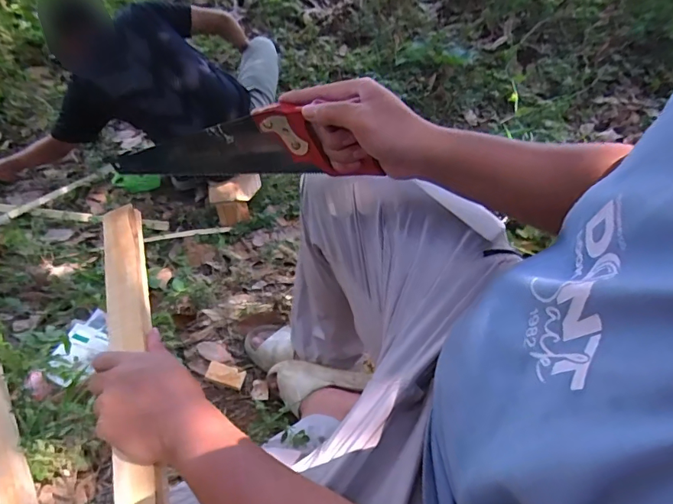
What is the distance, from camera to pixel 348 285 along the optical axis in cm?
62.9

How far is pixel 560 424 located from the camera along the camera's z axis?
23.6 cm

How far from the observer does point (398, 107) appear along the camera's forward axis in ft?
1.459

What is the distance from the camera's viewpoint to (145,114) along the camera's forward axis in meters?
1.522

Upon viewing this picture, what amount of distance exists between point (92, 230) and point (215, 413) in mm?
1487

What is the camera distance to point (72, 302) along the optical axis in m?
1.150

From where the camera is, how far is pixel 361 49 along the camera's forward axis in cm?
263.9

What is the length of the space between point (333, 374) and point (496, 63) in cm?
230.7

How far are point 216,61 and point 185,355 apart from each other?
2075mm

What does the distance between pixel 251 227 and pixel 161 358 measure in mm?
1199

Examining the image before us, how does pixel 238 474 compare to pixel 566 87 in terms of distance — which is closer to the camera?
pixel 238 474

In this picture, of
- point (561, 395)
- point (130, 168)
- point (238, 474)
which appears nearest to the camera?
point (561, 395)

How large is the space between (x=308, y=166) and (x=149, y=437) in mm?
333

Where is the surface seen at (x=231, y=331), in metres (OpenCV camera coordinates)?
(-0.250, 0.187, 1.061)

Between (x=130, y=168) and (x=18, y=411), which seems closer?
(x=18, y=411)

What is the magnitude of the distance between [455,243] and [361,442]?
0.255 m

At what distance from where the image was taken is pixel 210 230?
1628mm

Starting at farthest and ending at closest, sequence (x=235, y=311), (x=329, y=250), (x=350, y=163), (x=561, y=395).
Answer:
(x=235, y=311), (x=329, y=250), (x=350, y=163), (x=561, y=395)

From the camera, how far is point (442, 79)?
232.5 centimetres

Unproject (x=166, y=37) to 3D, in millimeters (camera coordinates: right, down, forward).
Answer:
(-554, -700, 1444)

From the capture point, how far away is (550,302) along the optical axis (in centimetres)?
30.0

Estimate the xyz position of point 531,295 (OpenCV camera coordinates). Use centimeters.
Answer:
(13.7, 3.1, 33.1)

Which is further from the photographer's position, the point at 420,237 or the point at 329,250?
the point at 329,250
